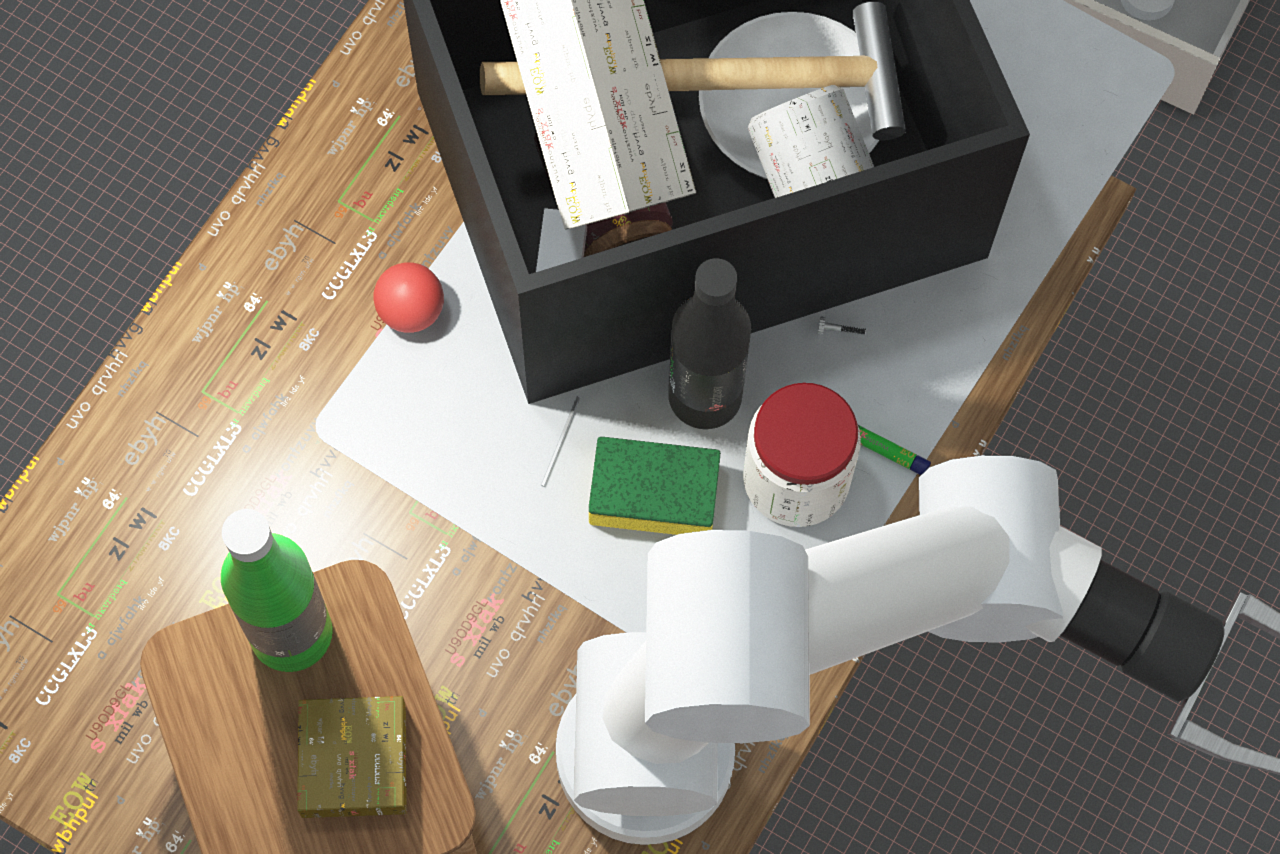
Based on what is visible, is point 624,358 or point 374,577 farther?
point 624,358

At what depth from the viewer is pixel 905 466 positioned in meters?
1.947

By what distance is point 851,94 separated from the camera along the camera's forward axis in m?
2.057

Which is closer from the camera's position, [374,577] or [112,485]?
[374,577]

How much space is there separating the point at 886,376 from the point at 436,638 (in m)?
0.421

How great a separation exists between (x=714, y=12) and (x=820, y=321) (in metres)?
0.302

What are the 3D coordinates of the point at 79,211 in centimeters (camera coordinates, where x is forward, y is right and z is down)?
(286.6, -65.8, -25.3)

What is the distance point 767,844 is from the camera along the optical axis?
8.563ft

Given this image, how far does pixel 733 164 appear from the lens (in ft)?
6.709

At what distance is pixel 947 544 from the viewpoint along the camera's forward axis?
169.7 cm

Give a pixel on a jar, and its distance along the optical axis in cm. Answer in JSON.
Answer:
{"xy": [801, 454], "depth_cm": 184.0}

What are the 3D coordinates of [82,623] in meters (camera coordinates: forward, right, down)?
(1.903, -0.434, 0.153)

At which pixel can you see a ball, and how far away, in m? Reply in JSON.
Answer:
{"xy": [408, 297], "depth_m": 1.943}

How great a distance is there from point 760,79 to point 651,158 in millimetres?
134

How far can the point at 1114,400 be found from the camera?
2794mm

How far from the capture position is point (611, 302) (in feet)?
6.027

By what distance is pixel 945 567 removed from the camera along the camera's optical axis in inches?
66.23

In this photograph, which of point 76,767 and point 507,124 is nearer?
point 76,767

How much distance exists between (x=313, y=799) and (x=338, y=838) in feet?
0.125
